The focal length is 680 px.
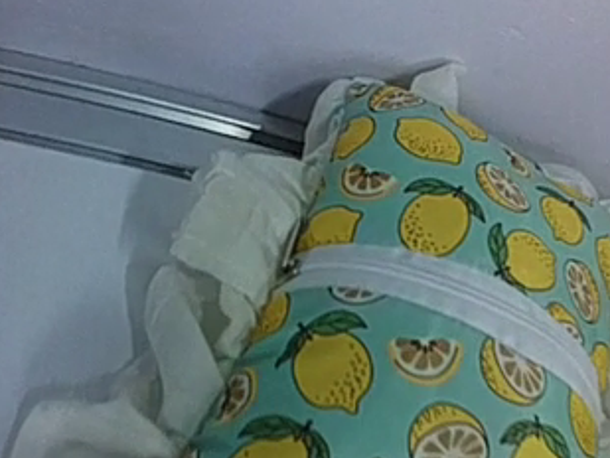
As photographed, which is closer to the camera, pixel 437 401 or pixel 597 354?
pixel 437 401

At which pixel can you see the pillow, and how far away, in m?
[419, 378], 0.159 m

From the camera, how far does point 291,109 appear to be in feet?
0.934

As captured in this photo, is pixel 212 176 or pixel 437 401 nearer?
pixel 437 401

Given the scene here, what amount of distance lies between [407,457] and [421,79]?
0.156 m

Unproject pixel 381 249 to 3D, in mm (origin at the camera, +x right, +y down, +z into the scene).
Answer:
(21, 5, 181)

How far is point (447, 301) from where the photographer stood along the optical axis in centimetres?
17.0

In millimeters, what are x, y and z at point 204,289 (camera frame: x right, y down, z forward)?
(-27, 16, 182)

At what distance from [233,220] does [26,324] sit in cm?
7.0

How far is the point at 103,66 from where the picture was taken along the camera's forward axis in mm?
263

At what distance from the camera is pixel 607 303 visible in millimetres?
207

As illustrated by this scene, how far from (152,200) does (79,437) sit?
8.9cm

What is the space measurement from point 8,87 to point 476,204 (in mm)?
175

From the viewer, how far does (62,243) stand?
0.668 feet

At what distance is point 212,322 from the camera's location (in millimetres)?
180

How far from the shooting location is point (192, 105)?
26.9 centimetres

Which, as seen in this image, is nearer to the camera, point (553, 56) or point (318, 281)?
point (318, 281)

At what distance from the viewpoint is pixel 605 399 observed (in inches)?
8.30
